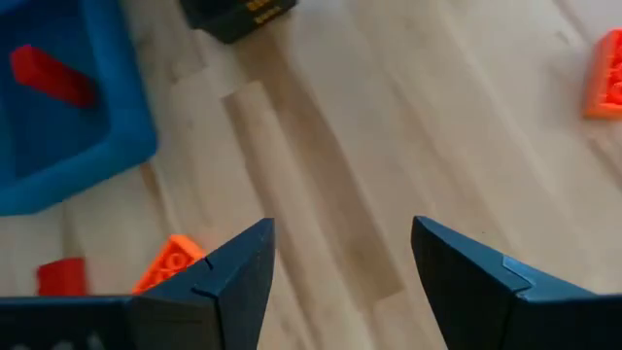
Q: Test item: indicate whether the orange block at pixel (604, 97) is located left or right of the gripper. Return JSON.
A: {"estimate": "right"}
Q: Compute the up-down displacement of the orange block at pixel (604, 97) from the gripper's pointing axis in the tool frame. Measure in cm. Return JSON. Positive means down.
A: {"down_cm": -2.7}
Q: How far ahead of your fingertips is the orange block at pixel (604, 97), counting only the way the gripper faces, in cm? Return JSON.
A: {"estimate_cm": 14.6}
